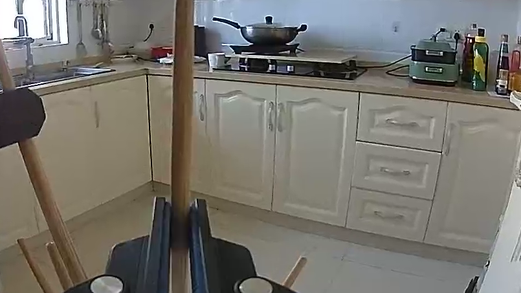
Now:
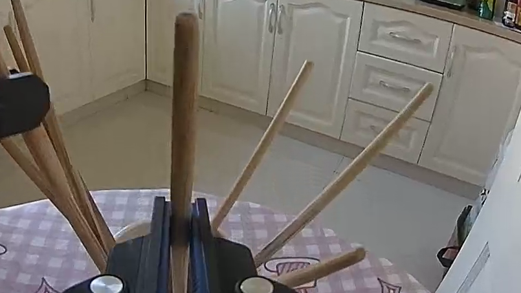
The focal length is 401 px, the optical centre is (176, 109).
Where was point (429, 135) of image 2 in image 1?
[432, 213]
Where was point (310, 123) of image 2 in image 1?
[315, 215]
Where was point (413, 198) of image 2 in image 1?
[421, 276]
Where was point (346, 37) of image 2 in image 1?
[345, 129]
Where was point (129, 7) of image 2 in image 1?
[132, 111]
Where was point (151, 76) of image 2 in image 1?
[157, 177]
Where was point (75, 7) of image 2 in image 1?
[80, 113]
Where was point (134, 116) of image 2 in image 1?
[142, 218]
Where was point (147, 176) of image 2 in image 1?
hidden
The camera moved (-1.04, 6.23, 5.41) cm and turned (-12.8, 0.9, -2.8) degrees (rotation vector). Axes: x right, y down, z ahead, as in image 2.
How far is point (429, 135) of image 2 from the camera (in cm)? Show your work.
Match in image 1: (432, 213)
Lens distortion: too large to triangulate
Depth by eye ≈ 149.1 cm
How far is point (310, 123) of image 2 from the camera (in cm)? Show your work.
Match in image 1: (315, 215)
Lens distortion: too large to triangulate
Depth by eye ≈ 186.7 cm
